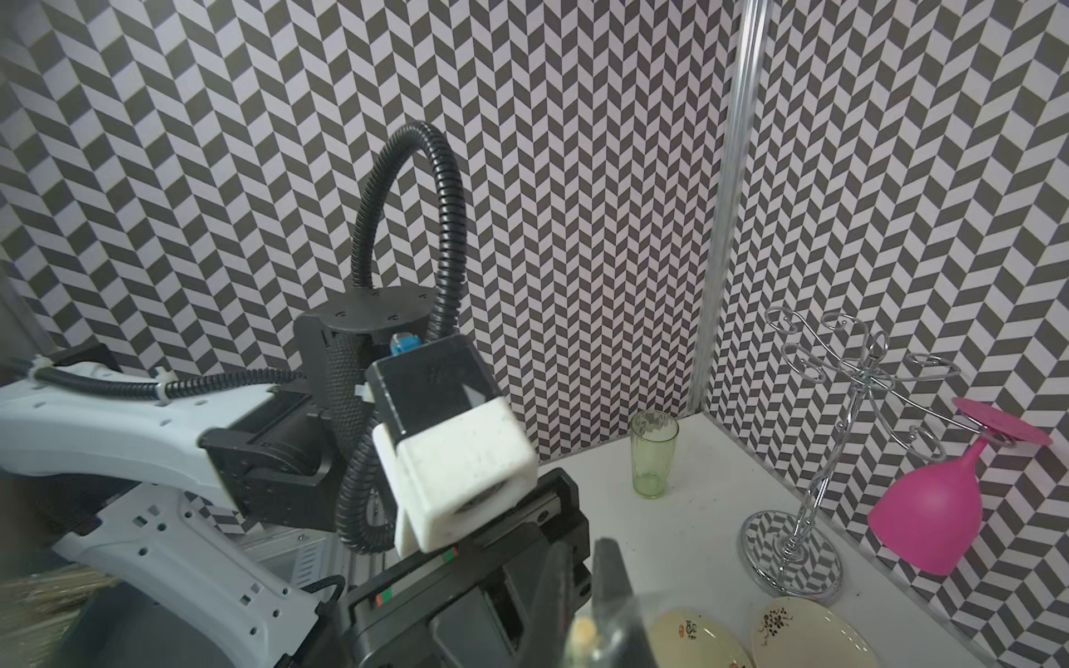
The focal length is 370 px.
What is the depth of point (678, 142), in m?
0.634
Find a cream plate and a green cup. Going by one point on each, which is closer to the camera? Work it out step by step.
Cream plate: at (803, 636), depth ≈ 50.5 cm
Green cup: at (651, 427), depth ≈ 70.3 cm
Depths: 50.5 < 70.3
Closer: cream plate
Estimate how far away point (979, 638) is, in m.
0.452
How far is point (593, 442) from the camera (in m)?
0.839
